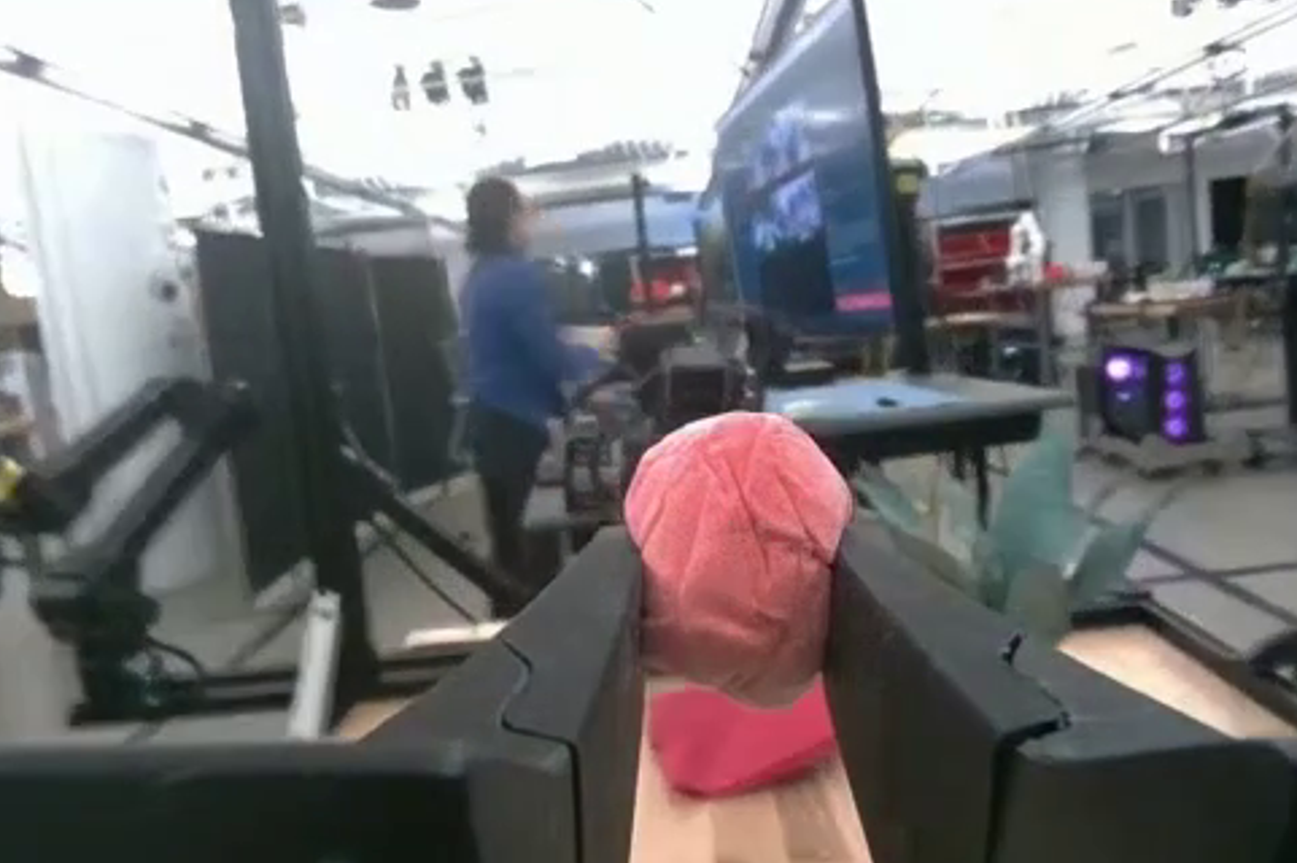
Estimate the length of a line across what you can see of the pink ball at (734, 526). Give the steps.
Physical size ≈ 3.3 cm
Opposite edges: (703, 684), (757, 415)
Size in the image = √((757 − 703)² + (684 − 415)²) = 274 px
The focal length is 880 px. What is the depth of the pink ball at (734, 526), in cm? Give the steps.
Depth = focal length × physical size ÷ size in the image = 880 × 3.3 ÷ 274 = 10.6 cm
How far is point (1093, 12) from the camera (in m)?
4.90
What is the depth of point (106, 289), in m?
4.00
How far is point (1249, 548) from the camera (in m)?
3.31
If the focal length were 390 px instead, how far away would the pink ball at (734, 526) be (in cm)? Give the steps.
Depth = focal length × physical size ÷ size in the image = 390 × 3.3 ÷ 274 = 4.7 cm
